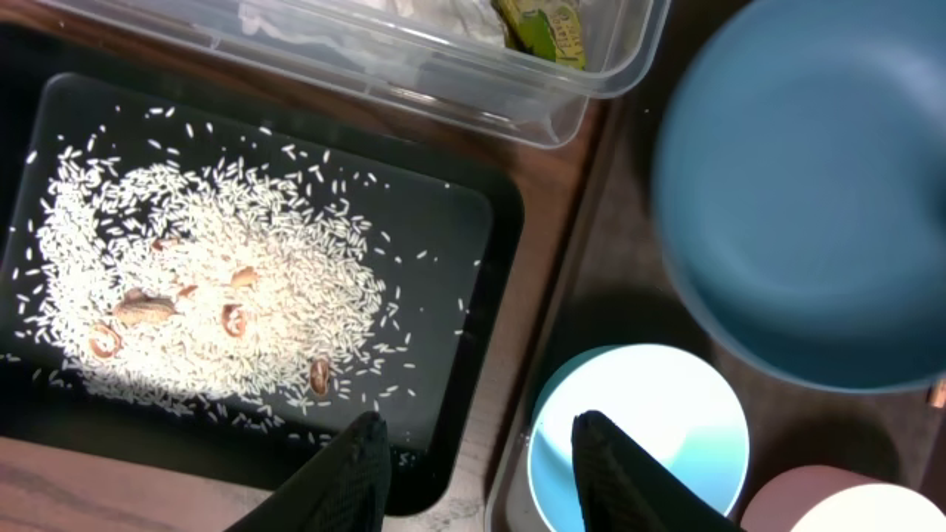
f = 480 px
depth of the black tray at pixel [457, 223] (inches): 11.0
